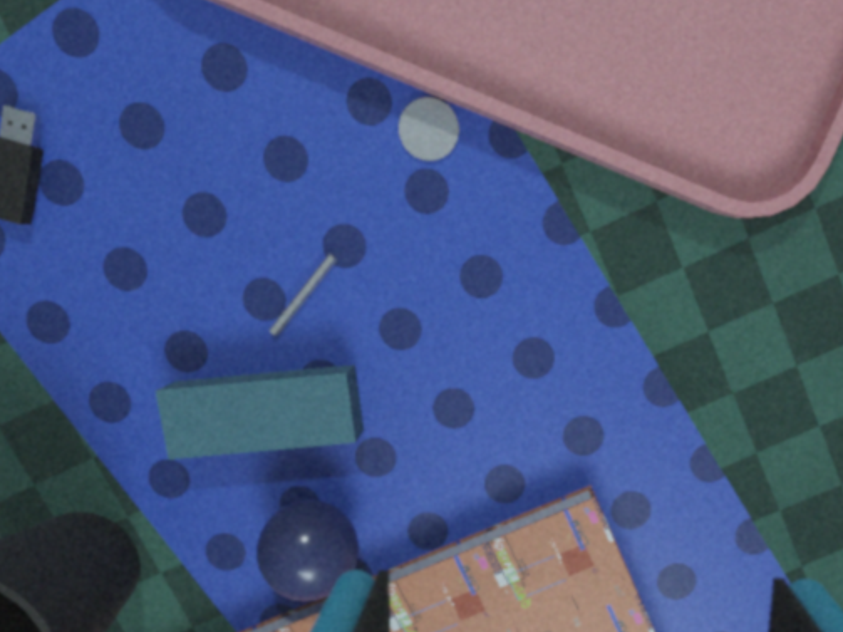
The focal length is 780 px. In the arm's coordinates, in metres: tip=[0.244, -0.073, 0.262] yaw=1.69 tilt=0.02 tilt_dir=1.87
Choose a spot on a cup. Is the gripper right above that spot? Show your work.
Cup: at (67, 604)
Spot straight below the gripper: (536, 380)
Error right in the image: about -0.169 m
Error up in the image: about -0.070 m
Image right, in the arm's axes = (cos(yaw), sin(yaw)) = (cos(1.69), sin(1.69)) = (-0.119, 0.993)
Image up, in the arm's axes = (-sin(yaw), cos(yaw)) = (-0.993, -0.119)
Move = error right * image right + error up * image up = -0.169 * (-0.119, 0.993) + (-0.070) * (-0.993, -0.119) = (0.090, -0.159) m
Target = tip + move = (0.244, -0.073) + (0.090, -0.159) = (0.334, -0.232) m
Length of the move = sqrt(0.090^2 + (-0.159)^2) = 0.183 m
Lined up (within 0.02 m)? 0.183 >= 0.02, so no
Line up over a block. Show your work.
Block: at (260, 411)
Spot straight below the gripper: (536, 380)
Error right in the image: about -0.111 m
Error up in the image: about -0.010 m
Image right, in the arm's axes = (cos(yaw), sin(yaw)) = (cos(1.69), sin(1.69)) = (-0.119, 0.993)
Image up, in the arm's axes = (-sin(yaw), cos(yaw)) = (-0.993, -0.119)
Move = error right * image right + error up * image up = -0.111 * (-0.119, 0.993) + (-0.010) * (-0.993, -0.119) = (0.023, -0.109) m
Target = tip + move = (0.244, -0.073) + (0.023, -0.109) = (0.267, -0.182) m
Length of the move = sqrt(0.023^2 + (-0.109)^2) = 0.111 m
Lined up already (within 0.02 m)? 0.111 >= 0.02, so no
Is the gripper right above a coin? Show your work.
Coin: at (428, 129)
Spot straight below the gripper: (536, 380)
Error right in the image: about -0.045 m
Error up in the image: about 0.099 m
Image right, in the arm's axes = (cos(yaw), sin(yaw)) = (cos(1.69), sin(1.69)) = (-0.119, 0.993)
Image up, in the arm's axes = (-sin(yaw), cos(yaw)) = (-0.993, -0.119)
Move = error right * image right + error up * image up = -0.045 * (-0.119, 0.993) + 0.099 * (-0.993, -0.119) = (-0.093, -0.056) m
Target = tip + move = (0.244, -0.073) + (-0.093, -0.056) = (0.151, -0.129) m
Length of the move = sqrt((-0.093)^2 + (-0.056)^2) = 0.109 m
Lined up (within 0.02 m)? 0.109 >= 0.02, so no
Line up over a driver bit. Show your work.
Driver bit: at (302, 294)
Spot straight below the gripper: (536, 380)
Error right in the image: about -0.097 m
Error up in the image: about 0.035 m
Image right, in the arm's axes = (cos(yaw), sin(yaw)) = (cos(1.69), sin(1.69)) = (-0.119, 0.993)
Image up, in the arm's axes = (-sin(yaw), cos(yaw)) = (-0.993, -0.119)
Move = error right * image right + error up * image up = -0.097 * (-0.119, 0.993) + 0.035 * (-0.993, -0.119) = (-0.023, -0.100) m
Target = tip + move = (0.244, -0.073) + (-0.023, -0.100) = (0.221, -0.173) m
Length of the move = sqrt((-0.023)^2 + (-0.100)^2) = 0.103 m
Lined up already (within 0.02 m)? 0.103 >= 0.02, so no
